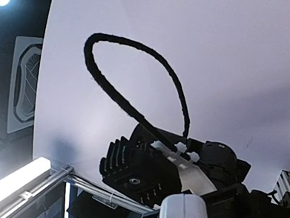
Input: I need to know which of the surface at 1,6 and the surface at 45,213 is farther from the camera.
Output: the surface at 45,213
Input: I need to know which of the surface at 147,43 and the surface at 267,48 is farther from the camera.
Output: the surface at 147,43
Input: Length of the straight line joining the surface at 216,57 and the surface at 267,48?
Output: 15.1 cm
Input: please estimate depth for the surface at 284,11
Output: 60.3 cm
